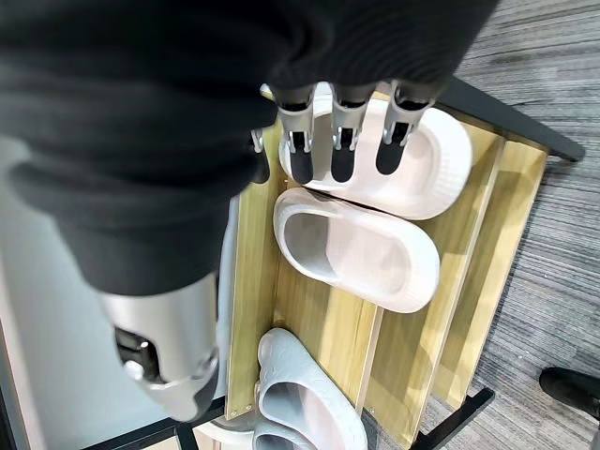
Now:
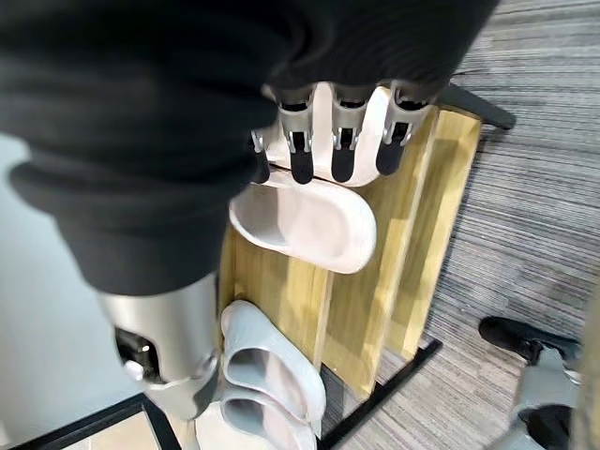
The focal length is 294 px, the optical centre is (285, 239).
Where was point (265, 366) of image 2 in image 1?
[302, 403]
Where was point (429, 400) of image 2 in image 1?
out of view
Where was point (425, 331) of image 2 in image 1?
[475, 377]
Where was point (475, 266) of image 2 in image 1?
[537, 309]
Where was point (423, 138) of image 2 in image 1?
[485, 169]
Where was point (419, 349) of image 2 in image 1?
[467, 397]
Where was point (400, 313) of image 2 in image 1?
[448, 356]
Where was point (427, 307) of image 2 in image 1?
[478, 350]
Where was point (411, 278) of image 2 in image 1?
[461, 317]
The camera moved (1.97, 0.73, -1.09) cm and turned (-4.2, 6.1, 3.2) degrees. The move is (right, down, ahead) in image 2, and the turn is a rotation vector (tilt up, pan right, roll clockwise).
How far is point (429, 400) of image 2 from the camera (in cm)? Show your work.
Match in image 1: out of view, so can't triangulate
Depth by eye ≈ 73.5 cm
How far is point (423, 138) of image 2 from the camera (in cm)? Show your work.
Match in image 1: (485, 169)
Lens distortion: small
Without the rotation = (485, 169) rotated by (4.2, -6.1, -3.2) degrees = (441, 141)
Shift in x = 441 − 423 = 18 px
Pixels from centre = 441 − 285 = 156 px
Depth = (focal length × move right − pixels from centre × move ahead) ÷ shift = (294 × 1.97 − 156 × (-1.09)) ÷ 18 = (579.18 − (-170.04)) ÷ 18 = 749.22 ÷ 18 = 41.6 cm
